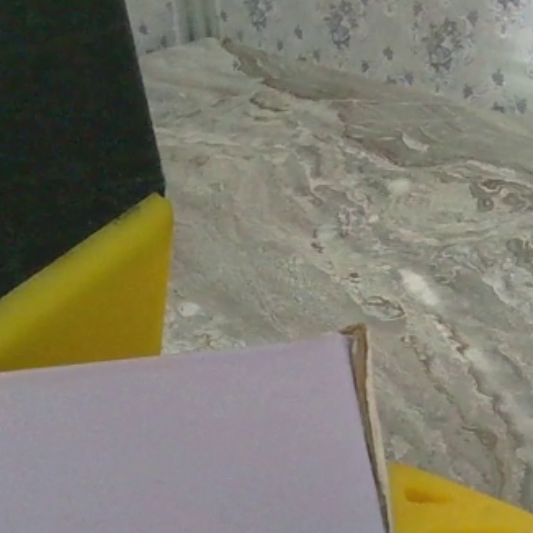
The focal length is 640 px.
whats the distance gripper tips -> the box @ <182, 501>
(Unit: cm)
4.1 centimetres

